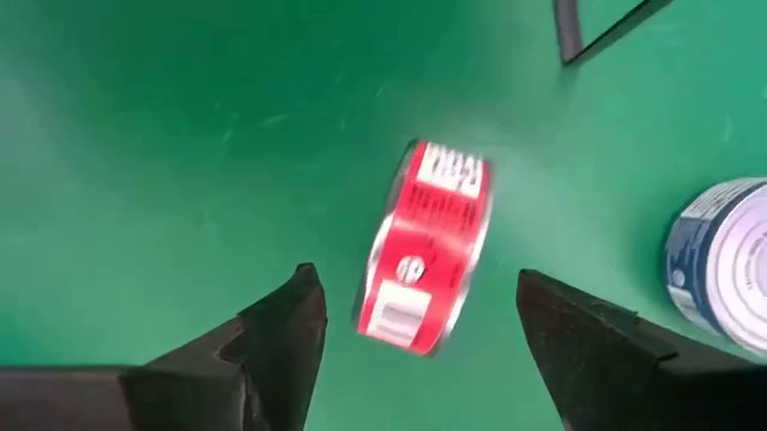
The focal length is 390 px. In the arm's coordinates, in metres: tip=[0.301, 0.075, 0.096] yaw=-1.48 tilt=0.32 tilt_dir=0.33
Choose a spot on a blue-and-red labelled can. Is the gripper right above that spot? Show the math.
Blue-and-red labelled can: pixel (714, 268)
Spot straight below the gripper: (424, 282)
Offset right in the picture ≈ 0.131 m
Offset up in the picture ≈ -0.007 m (measured in the arm's xy plane; from this camera angle, the point appears above the landing spot)
Picture right, in the arm's axes = (cos(yaw), sin(yaw)) = (cos(-1.48), sin(-1.48)) = (0.091, -0.996)
Picture up, in the arm's axes = (-sin(yaw), cos(yaw)) = (0.996, 0.091)
Move = offset right × picture right + offset up × picture up = 0.131 × (0.091, -0.996) + (-0.007) × (0.996, 0.091) = (0.005, -0.131) m
Target = tip + move = (0.301, 0.075) + (0.005, -0.131) = (0.306, -0.056) m
Length of the move = √(0.005² + (-0.131)²) = 0.131 m
Lined up (within 0.02 m)? 0.131 ≥ 0.02, so no
